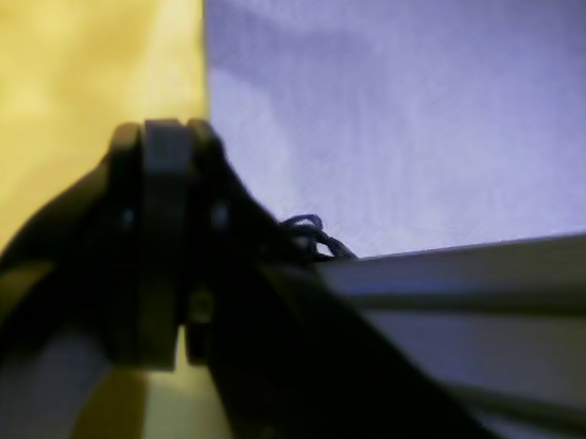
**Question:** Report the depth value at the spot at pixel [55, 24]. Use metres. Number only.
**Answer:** 0.154

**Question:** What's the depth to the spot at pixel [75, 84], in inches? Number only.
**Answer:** 6.1

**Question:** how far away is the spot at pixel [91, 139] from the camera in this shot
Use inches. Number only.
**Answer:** 6.0

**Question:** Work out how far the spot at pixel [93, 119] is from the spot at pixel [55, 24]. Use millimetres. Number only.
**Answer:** 30

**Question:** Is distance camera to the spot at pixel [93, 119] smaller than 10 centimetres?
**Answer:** no

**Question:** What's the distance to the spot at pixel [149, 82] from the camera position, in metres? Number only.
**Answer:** 0.163

